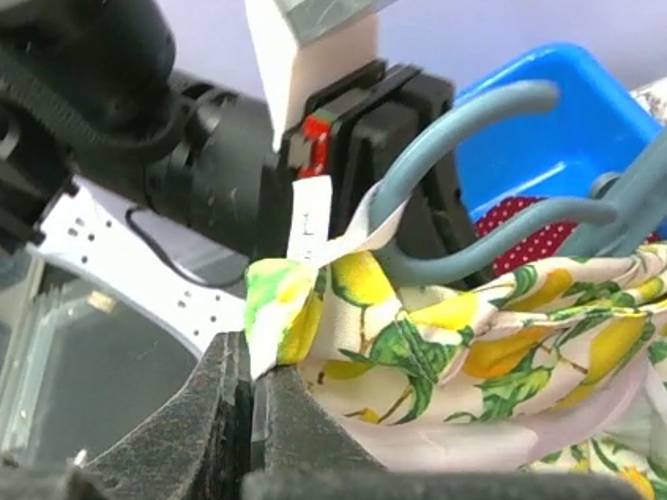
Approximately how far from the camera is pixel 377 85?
216 mm

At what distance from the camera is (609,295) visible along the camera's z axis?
0.187 meters

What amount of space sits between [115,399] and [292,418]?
833mm

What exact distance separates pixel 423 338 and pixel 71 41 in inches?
5.15

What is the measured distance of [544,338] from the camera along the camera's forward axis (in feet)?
0.568

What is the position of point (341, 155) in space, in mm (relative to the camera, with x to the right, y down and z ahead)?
(2, -27, 197)

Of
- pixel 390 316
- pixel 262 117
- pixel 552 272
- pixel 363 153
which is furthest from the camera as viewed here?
pixel 262 117

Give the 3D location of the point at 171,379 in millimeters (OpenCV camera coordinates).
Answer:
(-201, 160, 829)

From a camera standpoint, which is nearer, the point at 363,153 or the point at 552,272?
the point at 552,272

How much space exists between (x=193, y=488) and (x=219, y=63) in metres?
0.687

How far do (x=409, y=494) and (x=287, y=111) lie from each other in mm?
169

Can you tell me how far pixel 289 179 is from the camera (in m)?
0.202

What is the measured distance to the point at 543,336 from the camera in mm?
172

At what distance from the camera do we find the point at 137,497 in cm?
6.4

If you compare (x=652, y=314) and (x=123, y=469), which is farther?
(x=652, y=314)

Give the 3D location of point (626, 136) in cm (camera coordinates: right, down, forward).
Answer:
(23.3, -9.1, 56.6)

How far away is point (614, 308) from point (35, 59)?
0.578 ft

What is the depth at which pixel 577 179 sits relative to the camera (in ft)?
2.260

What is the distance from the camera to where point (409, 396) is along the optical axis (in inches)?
6.30

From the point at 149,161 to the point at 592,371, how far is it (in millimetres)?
157

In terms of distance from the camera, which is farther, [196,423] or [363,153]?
[363,153]

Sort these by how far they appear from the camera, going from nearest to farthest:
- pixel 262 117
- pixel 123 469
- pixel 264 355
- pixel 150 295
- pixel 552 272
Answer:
pixel 123 469 → pixel 264 355 → pixel 552 272 → pixel 262 117 → pixel 150 295

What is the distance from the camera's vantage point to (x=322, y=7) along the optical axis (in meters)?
0.176
